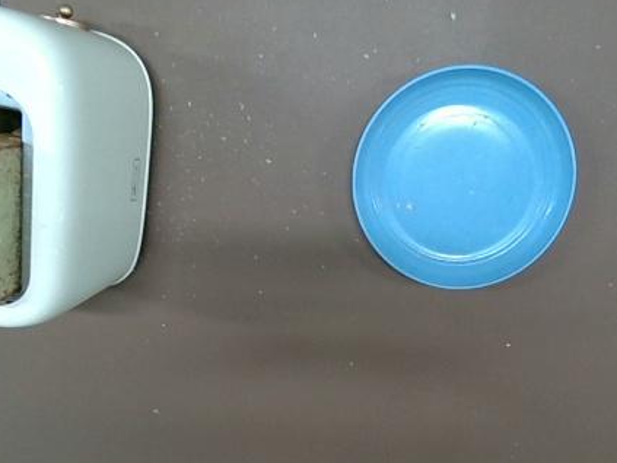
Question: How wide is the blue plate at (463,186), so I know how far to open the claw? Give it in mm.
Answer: 197 millimeters

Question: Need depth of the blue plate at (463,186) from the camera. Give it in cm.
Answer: 52.2 centimeters

